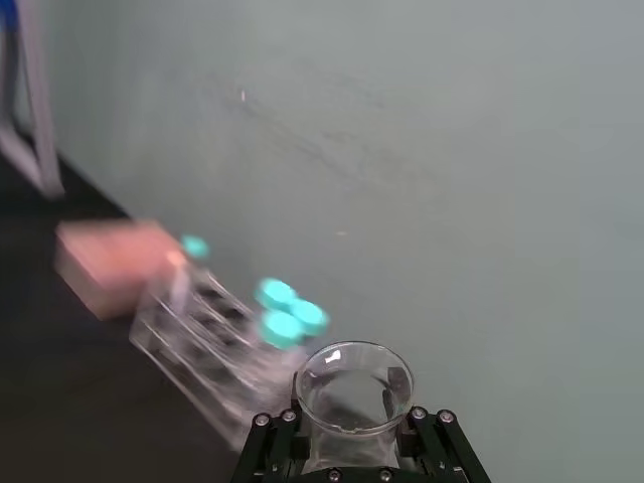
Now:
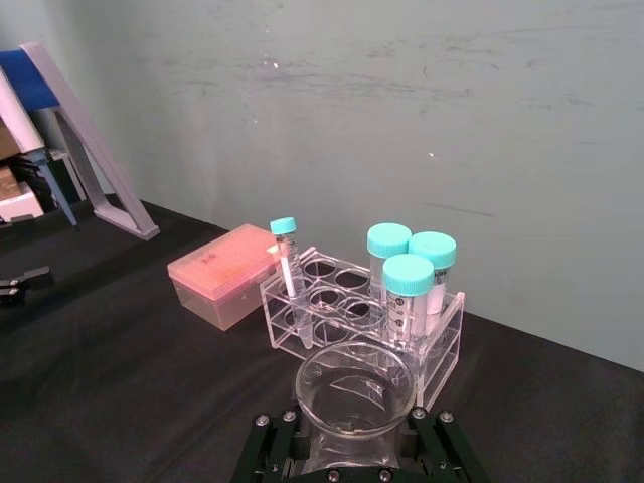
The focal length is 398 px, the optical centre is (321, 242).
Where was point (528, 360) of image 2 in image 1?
hidden
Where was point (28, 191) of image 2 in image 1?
out of view
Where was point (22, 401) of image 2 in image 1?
out of view
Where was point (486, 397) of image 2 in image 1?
hidden
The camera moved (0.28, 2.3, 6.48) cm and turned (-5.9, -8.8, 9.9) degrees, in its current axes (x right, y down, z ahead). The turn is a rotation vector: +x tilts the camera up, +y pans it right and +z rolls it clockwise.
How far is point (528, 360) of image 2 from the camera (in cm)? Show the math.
Same point in image 1: hidden, so can't triangulate
Depth ≈ 34.0 cm
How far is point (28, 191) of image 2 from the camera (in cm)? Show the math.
Same point in image 1: out of view, so can't triangulate
Depth ≈ 159.4 cm
